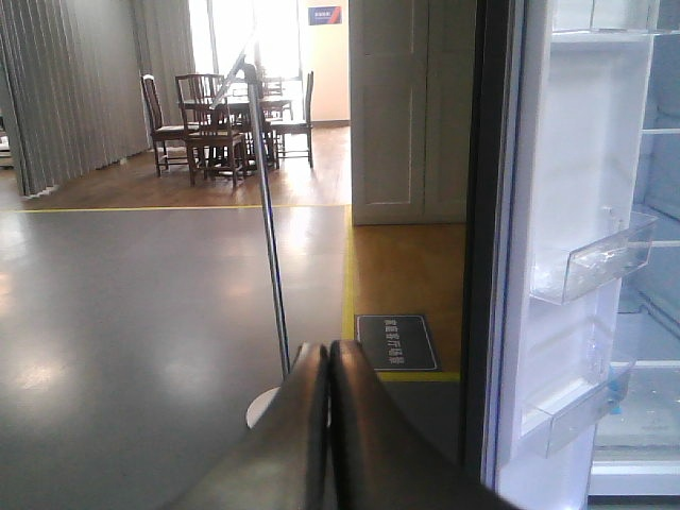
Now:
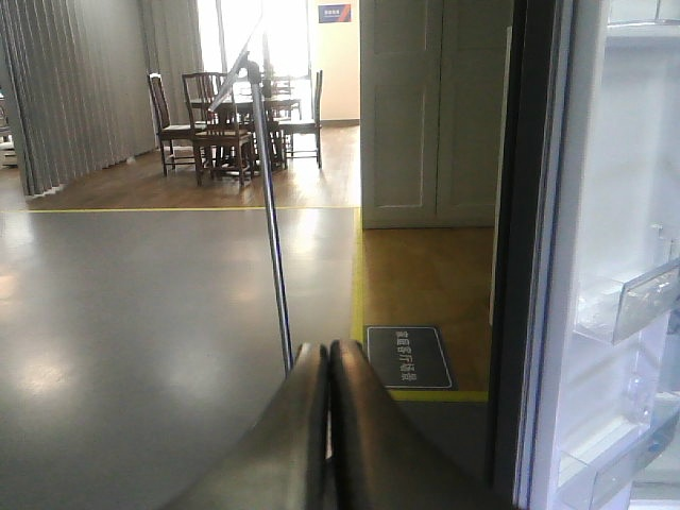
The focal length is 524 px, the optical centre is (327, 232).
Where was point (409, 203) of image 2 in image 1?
[398, 200]
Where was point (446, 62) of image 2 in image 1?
[432, 63]
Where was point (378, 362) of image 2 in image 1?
[367, 347]
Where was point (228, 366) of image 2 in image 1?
[225, 354]
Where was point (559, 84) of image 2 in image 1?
[512, 83]
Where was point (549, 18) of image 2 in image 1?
[503, 27]
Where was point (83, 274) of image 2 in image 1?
[81, 271]
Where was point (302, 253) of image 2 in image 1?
[294, 249]
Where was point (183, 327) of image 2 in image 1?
[180, 319]
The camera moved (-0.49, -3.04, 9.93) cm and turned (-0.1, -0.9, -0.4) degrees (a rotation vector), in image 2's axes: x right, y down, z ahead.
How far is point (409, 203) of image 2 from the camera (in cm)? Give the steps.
Same point in image 1: (398, 200)
Lens distortion: small
Corrected for the turn = (398, 200) rotated by (0.1, 0.9, 0.4) degrees = (407, 200)
Parallax in y = 200 - 203 = -3 px, too small to triangulate
Depth by eye ≈ 359.1 cm
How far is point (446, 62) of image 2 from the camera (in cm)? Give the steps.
Same point in image 1: (432, 63)
Lens distortion: small
Corrected for the turn = (432, 63) rotated by (0.1, 0.9, 0.4) degrees = (442, 62)
Parallax in x = 442 - 446 = -4 px, too small to triangulate
Depth by eye ≈ 325.8 cm
